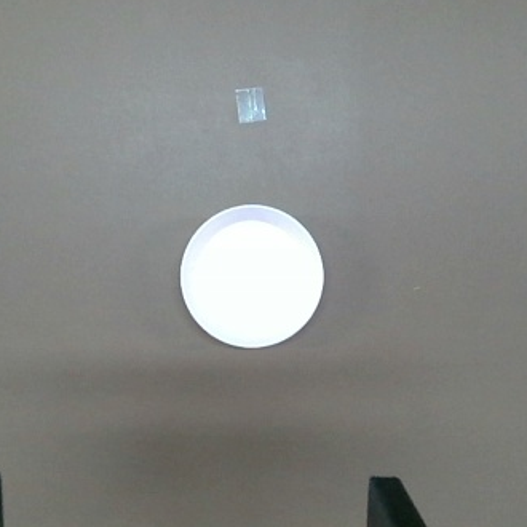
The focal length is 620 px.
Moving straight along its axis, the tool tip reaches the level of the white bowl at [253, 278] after 15.5 in.
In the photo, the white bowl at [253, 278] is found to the right of the gripper.
